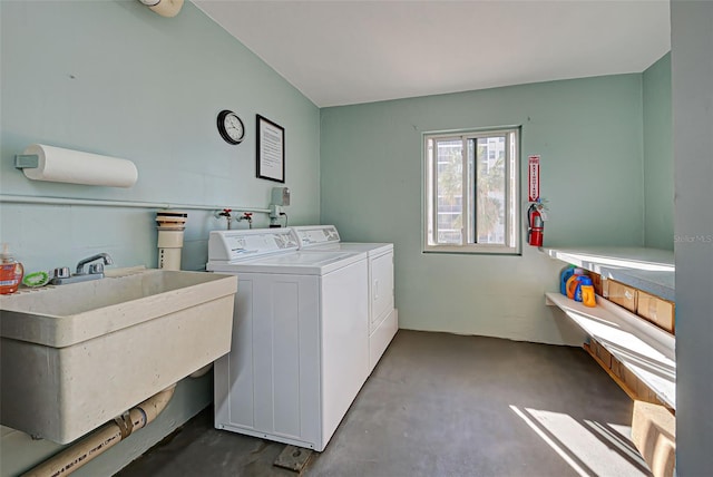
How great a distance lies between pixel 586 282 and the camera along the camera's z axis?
2.67 metres

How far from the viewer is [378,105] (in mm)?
3391

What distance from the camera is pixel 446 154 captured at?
3314 millimetres

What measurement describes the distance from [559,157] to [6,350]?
3.61 meters

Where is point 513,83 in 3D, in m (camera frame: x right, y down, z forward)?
(1.43, -1.42, 2.95)

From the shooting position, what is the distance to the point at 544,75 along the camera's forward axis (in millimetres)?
2803

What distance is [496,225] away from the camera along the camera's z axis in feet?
10.4

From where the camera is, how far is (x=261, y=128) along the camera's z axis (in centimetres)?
249

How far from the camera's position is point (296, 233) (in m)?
2.54

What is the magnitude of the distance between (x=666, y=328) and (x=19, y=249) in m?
3.03

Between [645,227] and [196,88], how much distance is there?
3.61m

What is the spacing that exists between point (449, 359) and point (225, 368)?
5.81 feet

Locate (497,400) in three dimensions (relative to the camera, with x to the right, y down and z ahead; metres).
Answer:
(0.90, 1.04, 2.07)

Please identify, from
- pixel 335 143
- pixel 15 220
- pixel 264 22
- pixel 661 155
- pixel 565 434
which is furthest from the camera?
pixel 335 143

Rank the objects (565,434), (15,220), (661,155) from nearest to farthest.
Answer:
(15,220) → (565,434) → (661,155)

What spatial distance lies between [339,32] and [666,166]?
8.60 feet

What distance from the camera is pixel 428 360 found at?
2.66 metres

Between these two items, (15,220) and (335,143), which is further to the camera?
(335,143)

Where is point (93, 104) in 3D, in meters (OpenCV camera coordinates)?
(-1.13, -0.58, 1.38)

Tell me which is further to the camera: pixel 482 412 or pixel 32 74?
pixel 482 412

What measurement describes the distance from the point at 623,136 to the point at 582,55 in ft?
2.76

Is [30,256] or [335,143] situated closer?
[30,256]

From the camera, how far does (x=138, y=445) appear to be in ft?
5.17
